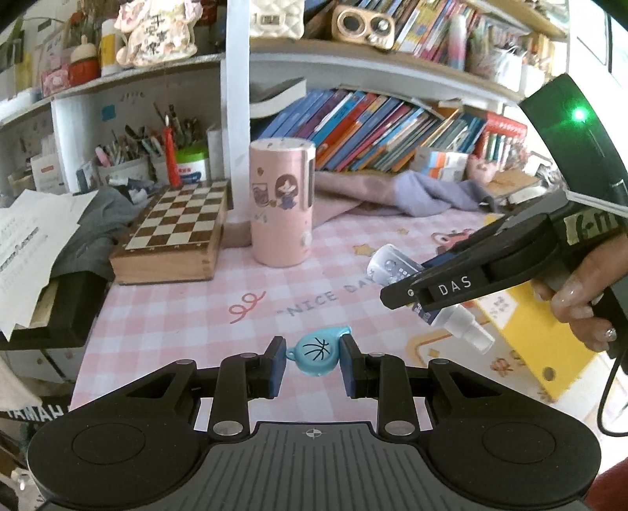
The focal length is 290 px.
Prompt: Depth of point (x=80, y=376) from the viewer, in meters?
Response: 0.225

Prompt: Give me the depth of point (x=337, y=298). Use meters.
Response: 0.358

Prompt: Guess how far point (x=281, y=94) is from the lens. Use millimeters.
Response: 484

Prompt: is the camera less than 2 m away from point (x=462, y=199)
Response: yep

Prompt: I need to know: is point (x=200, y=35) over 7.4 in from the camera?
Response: yep

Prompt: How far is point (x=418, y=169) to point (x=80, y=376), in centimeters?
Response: 74.0

